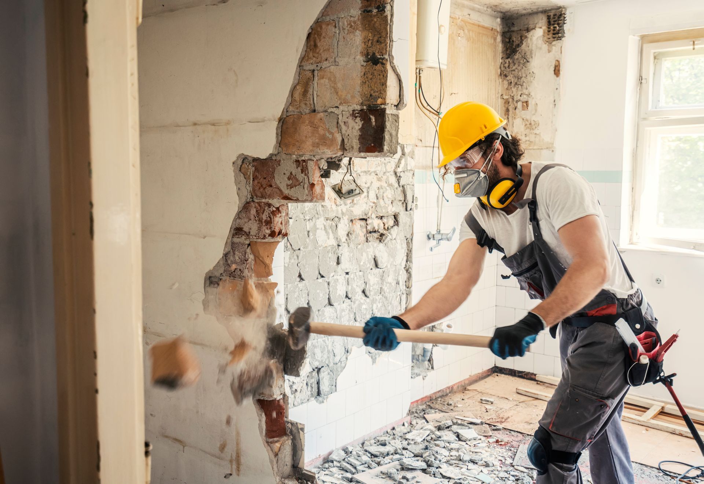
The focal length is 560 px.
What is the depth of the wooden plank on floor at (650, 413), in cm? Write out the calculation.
Edge pixels: (644, 420), (662, 403)
Physical size ≈ 18.2 cm
Size in pixels = √((662 − 644)² + (420 − 403)²) = 25 px
Distance from the camera = focal length × physical size ÷ size in pixels = 560 × 18.2 ÷ 25 = 407.7 cm
